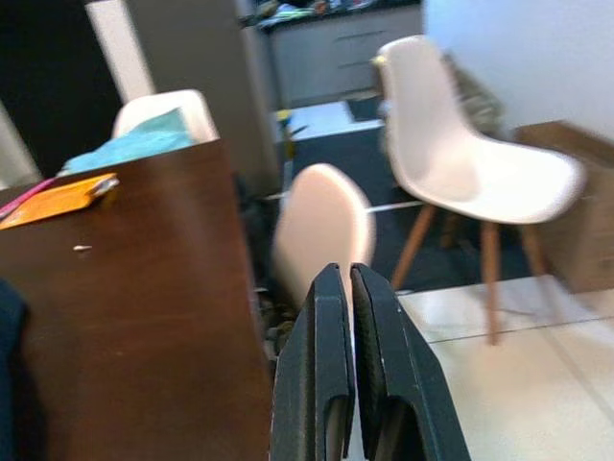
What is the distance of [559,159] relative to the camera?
1014 millimetres

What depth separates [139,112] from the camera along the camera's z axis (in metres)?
1.126

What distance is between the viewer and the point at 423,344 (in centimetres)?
7.8

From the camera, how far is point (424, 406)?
6.5 centimetres

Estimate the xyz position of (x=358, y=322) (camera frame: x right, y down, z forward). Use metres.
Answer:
(0.011, 0.021, 0.085)

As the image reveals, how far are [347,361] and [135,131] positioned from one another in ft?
3.789

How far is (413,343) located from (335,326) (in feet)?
0.053

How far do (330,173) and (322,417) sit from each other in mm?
477

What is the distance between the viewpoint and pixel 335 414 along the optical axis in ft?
0.215

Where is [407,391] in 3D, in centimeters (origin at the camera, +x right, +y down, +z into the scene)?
(1.7, 2.9, 6.6)

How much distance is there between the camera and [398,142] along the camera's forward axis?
1072mm

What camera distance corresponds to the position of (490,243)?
1039 millimetres

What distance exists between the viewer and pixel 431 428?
0.062 meters

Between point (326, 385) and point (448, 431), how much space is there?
0.83 inches

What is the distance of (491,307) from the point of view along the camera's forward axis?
1128 mm

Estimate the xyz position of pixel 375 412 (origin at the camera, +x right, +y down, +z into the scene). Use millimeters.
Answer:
(12, 34, 69)
